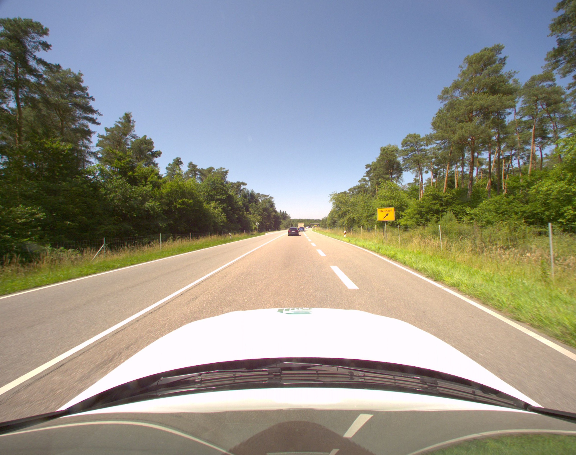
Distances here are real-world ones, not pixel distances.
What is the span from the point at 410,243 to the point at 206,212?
93.9 ft

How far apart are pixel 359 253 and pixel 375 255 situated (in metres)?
0.87

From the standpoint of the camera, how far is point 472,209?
2230 centimetres

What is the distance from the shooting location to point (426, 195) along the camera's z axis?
2976 centimetres

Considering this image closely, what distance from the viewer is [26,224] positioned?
13.3 m

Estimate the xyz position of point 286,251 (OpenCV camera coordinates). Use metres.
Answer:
(-0.34, 1.53, 13.32)

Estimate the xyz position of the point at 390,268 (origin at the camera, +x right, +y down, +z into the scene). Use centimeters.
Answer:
(343, 147, 751)

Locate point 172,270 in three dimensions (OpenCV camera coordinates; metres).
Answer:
(-4.35, 1.60, 7.84)

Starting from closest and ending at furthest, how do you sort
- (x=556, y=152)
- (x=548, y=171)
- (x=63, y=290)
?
(x=63, y=290)
(x=556, y=152)
(x=548, y=171)

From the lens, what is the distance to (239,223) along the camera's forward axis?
51.6 meters

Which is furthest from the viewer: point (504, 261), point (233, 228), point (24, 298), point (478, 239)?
point (233, 228)

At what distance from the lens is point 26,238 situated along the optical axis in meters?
12.4

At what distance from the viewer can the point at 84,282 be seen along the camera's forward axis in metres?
6.35

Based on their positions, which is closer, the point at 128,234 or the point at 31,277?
the point at 31,277

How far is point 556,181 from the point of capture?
15.8 meters

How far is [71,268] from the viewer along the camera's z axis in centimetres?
877

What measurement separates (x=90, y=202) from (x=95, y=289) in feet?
53.7

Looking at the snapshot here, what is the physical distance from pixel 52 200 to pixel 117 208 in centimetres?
505

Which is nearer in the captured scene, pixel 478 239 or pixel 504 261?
pixel 504 261

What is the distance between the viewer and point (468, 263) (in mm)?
7602

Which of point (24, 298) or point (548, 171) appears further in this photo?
point (548, 171)

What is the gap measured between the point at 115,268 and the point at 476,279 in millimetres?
11784

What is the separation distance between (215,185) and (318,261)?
3595 centimetres
